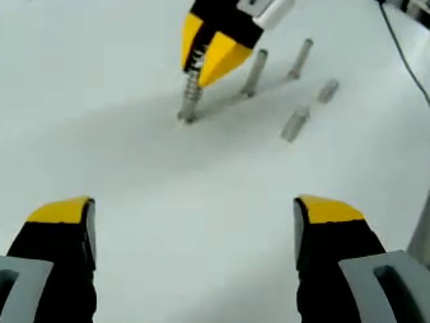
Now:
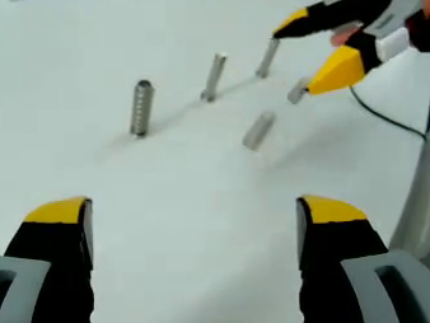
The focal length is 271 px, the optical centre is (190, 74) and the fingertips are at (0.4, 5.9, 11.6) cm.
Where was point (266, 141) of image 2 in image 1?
[301, 134]
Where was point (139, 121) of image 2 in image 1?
[186, 111]
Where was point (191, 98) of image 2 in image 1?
[233, 93]
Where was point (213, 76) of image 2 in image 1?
[254, 73]
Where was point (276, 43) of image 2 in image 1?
[308, 46]
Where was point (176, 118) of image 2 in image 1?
[218, 111]
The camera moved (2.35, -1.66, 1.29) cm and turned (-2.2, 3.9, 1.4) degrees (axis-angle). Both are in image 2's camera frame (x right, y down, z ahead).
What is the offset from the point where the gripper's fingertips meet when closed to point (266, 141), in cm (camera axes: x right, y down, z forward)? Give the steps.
Same point in image 1: (301, 134)
Lens distortion: too large to triangulate
Estimated depth ≈ 26.0 cm
Right of the camera ≈ 7.7 cm
Down from the camera ≈ 6.7 cm
Offset = (right, down, depth) − fingertips = (7.7, 6.7, 26.0) − (0.4, 5.9, 11.6) = (7.3, 0.8, 14.4) cm
Between the fingers? no
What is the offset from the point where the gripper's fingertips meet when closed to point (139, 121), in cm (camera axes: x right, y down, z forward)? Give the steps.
Same point in image 1: (186, 111)
Lens distortion: small
Without the rotation = (186, 111) rotated by (2.2, -3.9, -1.4) degrees = (168, 101)
Parallax in x = 168 − 139 = 29 px
Pixels from centre = 168 − 190 = -22 px
Depth = (focal length × move right − pixels from centre × move ahead) / parallax = (271 × 2.35 − (-22) × 1.29) / 29 = (636.85 − (-28.38)) / 29 = 665.23 / 29 = 22.9 cm
Right of the camera = (x − centre x) × depth / focal length = (139 − 190) × 22.9 / 271 = -4.3 cm
Down from the camera = (y − centre y) × depth / focal length = (121 − 74) × 22.9 / 271 = 4.0 cm
Offset = (right, down, depth) − fingertips = (-4.3, 4.0, 22.9) − (0.4, 5.9, 11.6) = (-4.7, -1.9, 11.3) cm
Between the fingers? no
